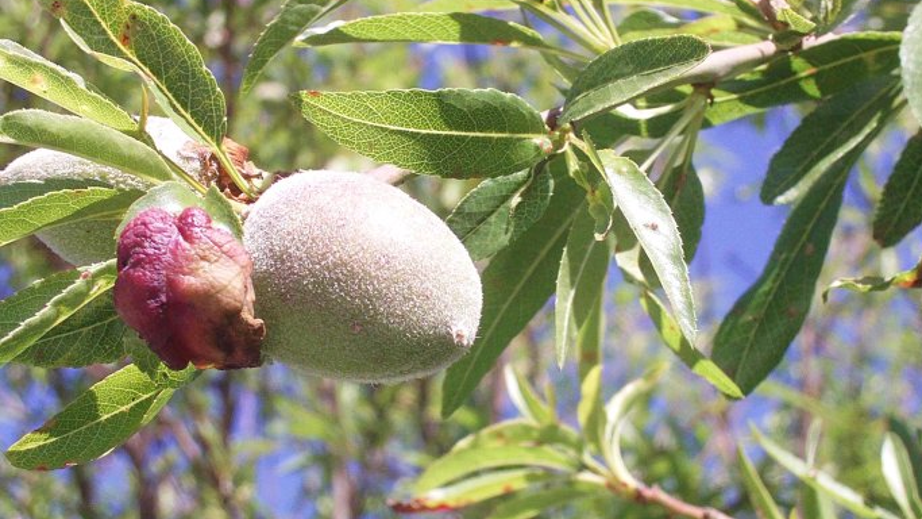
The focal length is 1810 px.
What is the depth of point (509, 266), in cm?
30.6
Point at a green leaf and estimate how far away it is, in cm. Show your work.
Position in the image: (428, 31)
Endpoints: (304, 34), (555, 47)
Apparent size = √((555 − 304)² + (47 − 34)²) = 251 px
Actual size ≈ 3.9 cm
Distance = focal length × actual size ÷ apparent size = 1810 × 3.9 ÷ 251 = 28.1 cm
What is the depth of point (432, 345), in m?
0.246
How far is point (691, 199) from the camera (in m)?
0.312
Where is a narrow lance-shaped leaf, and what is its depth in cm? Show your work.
Position in the image: (434, 129)
Endpoints: (301, 112), (550, 142)
Apparent size = √((550 − 301)² + (142 − 112)²) = 251 px
Actual size ≈ 3.6 cm
Distance = focal length × actual size ÷ apparent size = 1810 × 3.6 ÷ 251 = 26.0 cm
